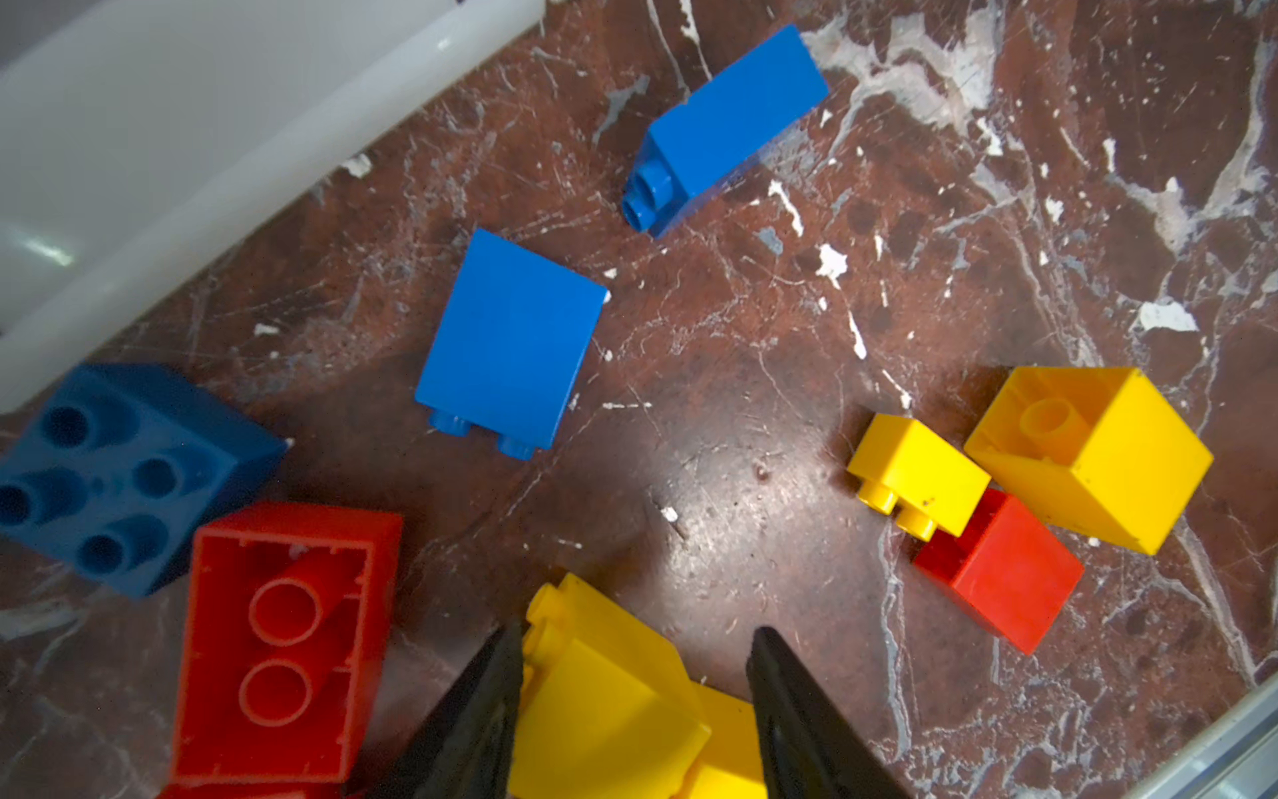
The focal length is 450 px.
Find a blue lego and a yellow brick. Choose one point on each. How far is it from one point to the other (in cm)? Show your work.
Blue lego: pixel (521, 314), depth ≈ 10.2 cm
Yellow brick: pixel (1080, 439), depth ≈ 11.9 cm
Gap in the image plane ≈ 14.6 cm
Depth gap = 11.9 − 10.2 = 1.7 cm
Straight-line distance = √(gap in the image plane² + depth gap²) = √(14.6² + 1.7²) = 14.7 cm
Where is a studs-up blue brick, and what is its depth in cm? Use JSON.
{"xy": [707, 137], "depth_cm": 9.1}
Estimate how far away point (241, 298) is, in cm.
10.5
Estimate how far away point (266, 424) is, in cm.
10.8
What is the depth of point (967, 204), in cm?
14.0
